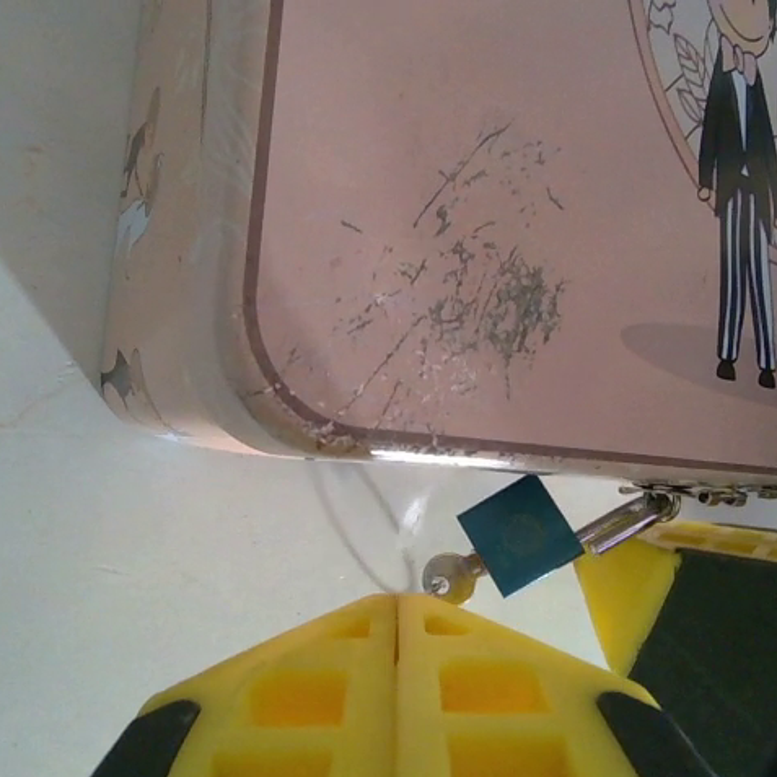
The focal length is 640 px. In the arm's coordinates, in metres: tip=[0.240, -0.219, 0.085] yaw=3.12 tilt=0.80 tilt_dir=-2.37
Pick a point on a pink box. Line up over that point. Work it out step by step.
Pink box: pixel (517, 212)
Spot straight below the gripper: (222, 562)
Offset right in the picture ≈ 0.011 m
Offset up in the picture ≈ 0.060 m
Picture right, in the arm's axes = (cos(yaw), sin(yaw)) = (cos(3.12), sin(3.12)) = (-1.000, 0.022)
Picture up, in the arm's axes = (-sin(yaw), cos(yaw)) = (-0.022, -1.000)
Move = offset right × picture right + offset up × picture up = 0.011 × (-1.000, 0.022) + 0.060 × (-0.022, -1.000) = (-0.012, -0.060) m
New position = tip + move = (0.240, -0.219) + (-0.012, -0.060) = (0.228, -0.279) m
Distance to move = √((-0.012)² + (-0.060)²) = 0.061 m
Already lined up (within 0.02 m)? 0.061 ≥ 0.02, so no
